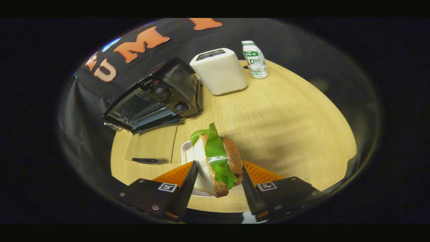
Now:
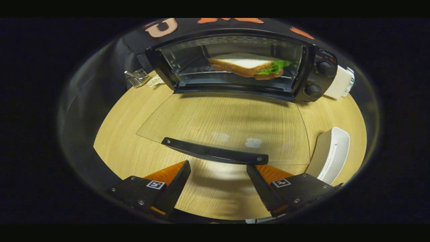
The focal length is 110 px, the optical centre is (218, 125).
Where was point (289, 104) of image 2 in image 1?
[185, 121]
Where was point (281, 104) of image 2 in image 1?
[181, 121]
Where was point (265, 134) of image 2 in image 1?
[169, 145]
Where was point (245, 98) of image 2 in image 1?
[163, 125]
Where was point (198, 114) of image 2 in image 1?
[145, 143]
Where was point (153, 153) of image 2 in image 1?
[133, 170]
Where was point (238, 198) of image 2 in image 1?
hidden
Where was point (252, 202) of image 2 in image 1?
hidden
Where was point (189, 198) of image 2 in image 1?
hidden
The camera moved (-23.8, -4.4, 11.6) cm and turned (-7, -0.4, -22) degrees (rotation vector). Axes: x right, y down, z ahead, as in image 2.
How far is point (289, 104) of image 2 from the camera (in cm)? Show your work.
Match in image 1: (185, 121)
Lens distortion: too large to triangulate
Estimated depth ≈ 21.3 cm
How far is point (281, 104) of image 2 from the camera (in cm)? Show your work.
Match in image 1: (181, 121)
Lens distortion: too large to triangulate
Estimated depth ≈ 21.8 cm
